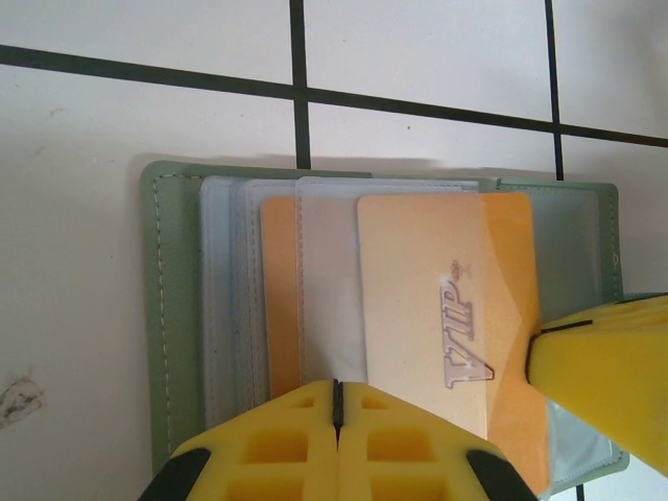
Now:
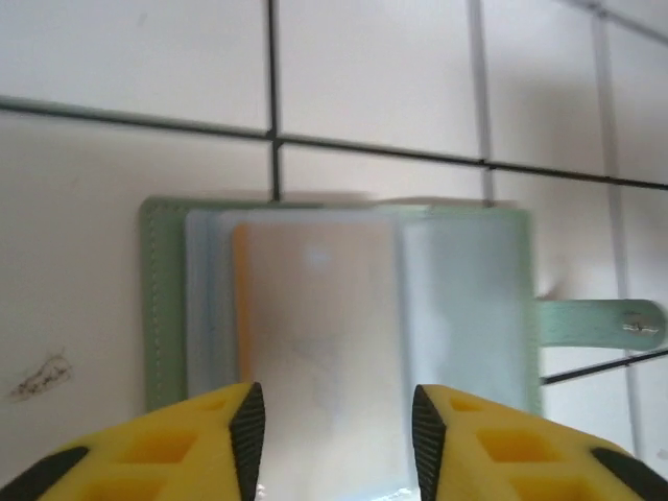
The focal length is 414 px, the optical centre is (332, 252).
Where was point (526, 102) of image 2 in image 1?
[601, 52]
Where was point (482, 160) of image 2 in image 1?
[552, 123]
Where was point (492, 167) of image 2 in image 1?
[562, 132]
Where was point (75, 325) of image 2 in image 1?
[49, 334]
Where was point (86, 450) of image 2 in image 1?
on the gripper
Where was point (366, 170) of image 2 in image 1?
[413, 134]
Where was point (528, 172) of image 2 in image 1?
[606, 137]
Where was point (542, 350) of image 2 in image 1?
hidden
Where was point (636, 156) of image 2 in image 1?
out of view
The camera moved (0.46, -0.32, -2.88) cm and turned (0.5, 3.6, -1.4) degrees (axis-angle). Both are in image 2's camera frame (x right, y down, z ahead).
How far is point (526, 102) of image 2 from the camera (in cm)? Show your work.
Match in image 1: (601, 52)
Lens distortion: small
Without the rotation = (601, 52) rotated by (-0.5, -3.6, 1.4) degrees = (569, 70)
Parallax in x = 569 - 526 = 43 px
Pixels from centre = 569 - 332 = 237 px
Depth = (focal length * move right - pixels from centre * move ahead) / parallax = (414 * 0.46 - 237 * (-2.88)) / 43 = (190.44 - (-682.56)) / 43 = 873 / 43 = 20.3 cm
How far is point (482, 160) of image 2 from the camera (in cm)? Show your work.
Match in image 1: (552, 123)
Lens distortion: small
Without the rotation = (552, 123) rotated by (-0.5, -3.6, 1.4) degrees = (522, 136)
Parallax in x = 522 - 482 = 40 px
Pixels from centre = 522 - 332 = 190 px
Depth = (focal length * move right - pixels from centre * move ahead) / parallax = (414 * 0.46 - 190 * (-2.88)) / 40 = (190.44 - (-547.2)) / 40 = 737.64 / 40 = 18.4 cm
